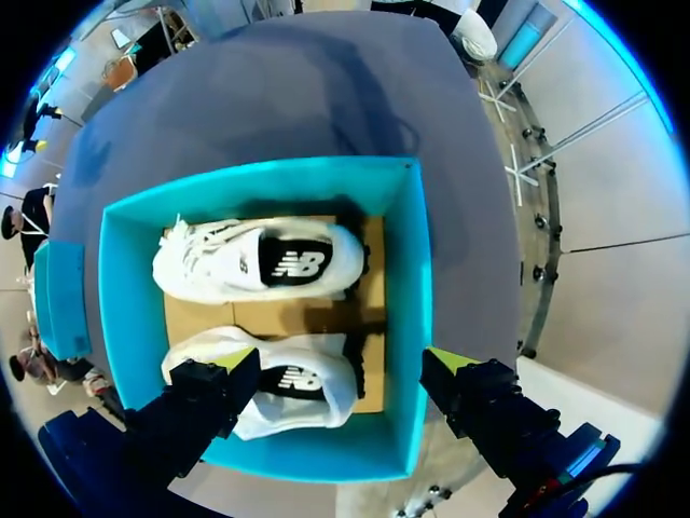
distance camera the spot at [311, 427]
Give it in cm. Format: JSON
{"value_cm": 24.3}
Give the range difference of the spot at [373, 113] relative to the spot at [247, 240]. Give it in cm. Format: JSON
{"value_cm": 12.0}
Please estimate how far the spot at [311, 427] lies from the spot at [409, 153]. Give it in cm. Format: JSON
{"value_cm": 41.4}
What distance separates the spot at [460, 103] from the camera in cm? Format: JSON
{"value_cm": 31.3}
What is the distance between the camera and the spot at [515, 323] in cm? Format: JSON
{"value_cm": 29.3}
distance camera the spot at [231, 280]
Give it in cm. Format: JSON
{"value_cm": 19.5}
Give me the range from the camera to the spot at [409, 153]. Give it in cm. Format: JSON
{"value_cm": 30.7}
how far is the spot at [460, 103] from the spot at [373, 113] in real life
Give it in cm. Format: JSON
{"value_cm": 18.8}
